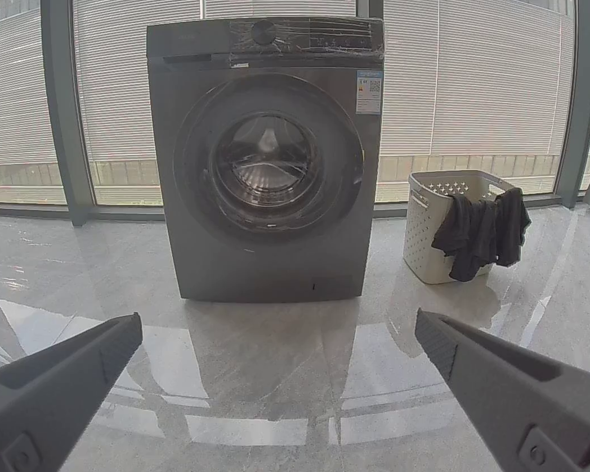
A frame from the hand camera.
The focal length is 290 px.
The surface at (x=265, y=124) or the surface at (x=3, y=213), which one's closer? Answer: The surface at (x=265, y=124), I think.
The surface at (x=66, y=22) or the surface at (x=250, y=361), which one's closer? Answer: The surface at (x=250, y=361), I think.
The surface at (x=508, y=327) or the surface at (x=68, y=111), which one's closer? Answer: The surface at (x=508, y=327), I think.
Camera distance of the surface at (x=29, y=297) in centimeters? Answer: About 83.2 cm.
